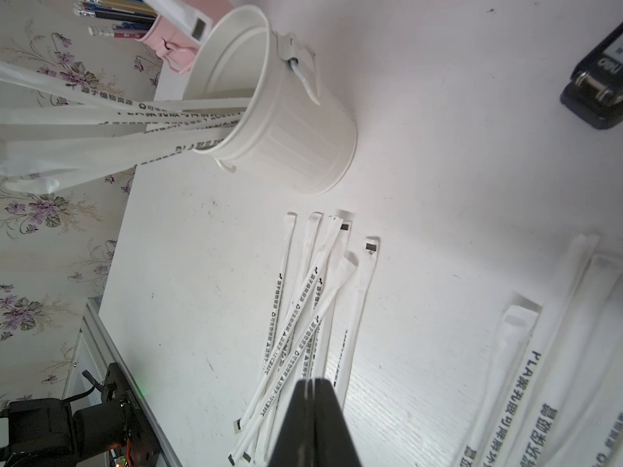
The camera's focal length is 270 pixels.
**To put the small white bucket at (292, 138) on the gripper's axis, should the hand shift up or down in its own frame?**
up

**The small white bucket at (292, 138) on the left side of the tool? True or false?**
true

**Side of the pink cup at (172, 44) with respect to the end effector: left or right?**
left

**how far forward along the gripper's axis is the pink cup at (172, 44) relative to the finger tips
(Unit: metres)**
0.280 metres

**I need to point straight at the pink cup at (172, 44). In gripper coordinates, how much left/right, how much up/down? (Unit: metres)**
left by 0.148 metres; up by 0.133 metres

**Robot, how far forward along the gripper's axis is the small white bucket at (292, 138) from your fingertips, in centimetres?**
13.6 centimetres

